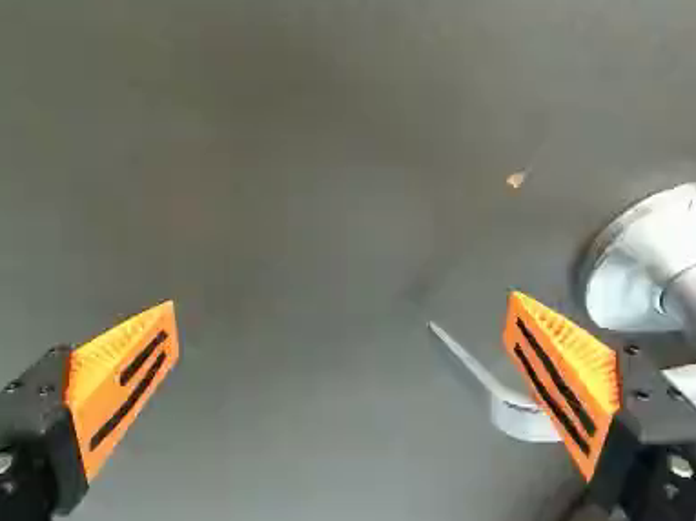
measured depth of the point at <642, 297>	21.2cm
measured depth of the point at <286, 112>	15.8cm
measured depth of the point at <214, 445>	27.4cm
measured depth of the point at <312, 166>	17.2cm
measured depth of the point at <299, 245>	19.4cm
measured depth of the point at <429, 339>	23.8cm
